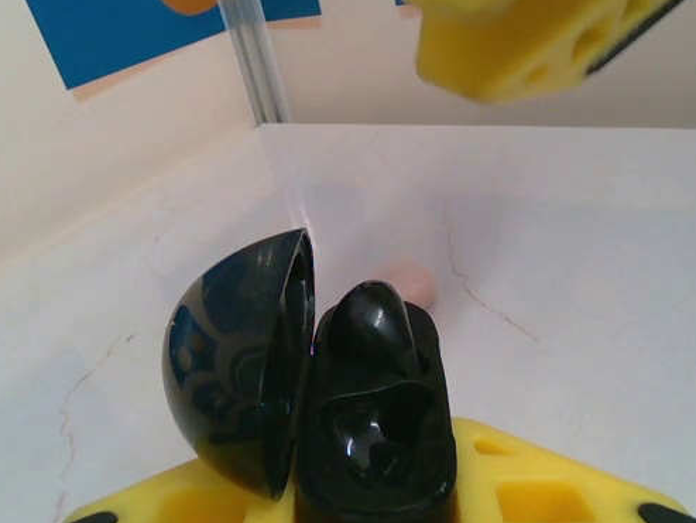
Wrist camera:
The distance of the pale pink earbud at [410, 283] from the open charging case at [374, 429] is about 0.28 m.
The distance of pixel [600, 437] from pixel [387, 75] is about 0.56 m.
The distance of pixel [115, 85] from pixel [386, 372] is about 0.67 m.
